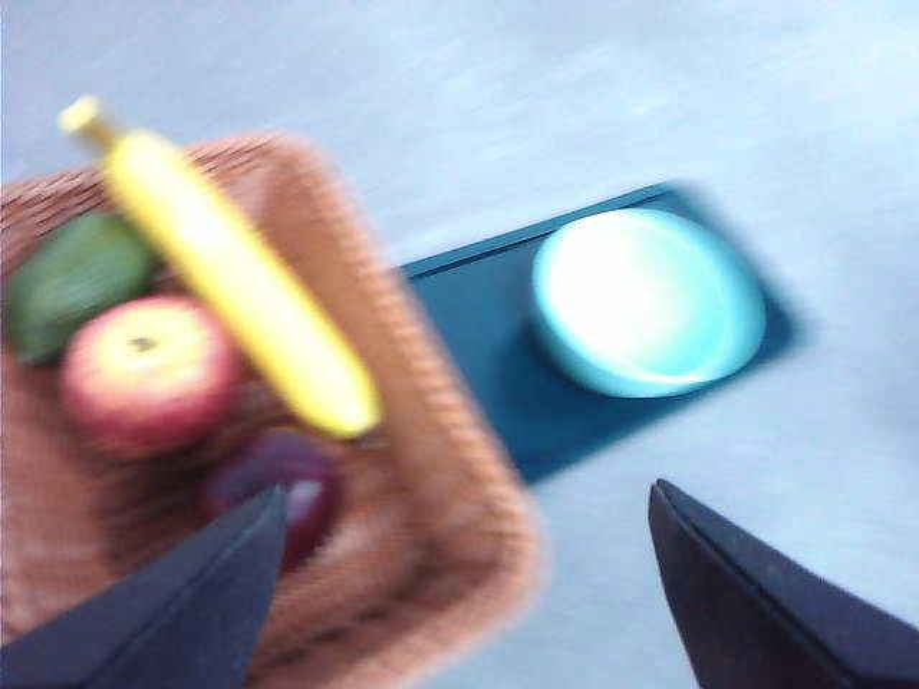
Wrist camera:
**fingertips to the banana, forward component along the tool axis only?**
around 21.8cm

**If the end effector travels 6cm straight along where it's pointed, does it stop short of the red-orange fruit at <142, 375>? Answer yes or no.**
yes

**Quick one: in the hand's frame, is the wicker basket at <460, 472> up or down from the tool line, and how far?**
down 9.0cm

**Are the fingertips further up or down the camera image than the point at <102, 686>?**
up

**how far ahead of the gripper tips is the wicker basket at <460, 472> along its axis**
around 15.7cm

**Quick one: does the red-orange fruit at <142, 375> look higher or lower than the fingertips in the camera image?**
higher

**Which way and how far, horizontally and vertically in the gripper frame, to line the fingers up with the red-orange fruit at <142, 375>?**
left 13.7cm and down 3.6cm

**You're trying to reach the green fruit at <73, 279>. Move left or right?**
left

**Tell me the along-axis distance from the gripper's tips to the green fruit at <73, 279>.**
around 19.4cm

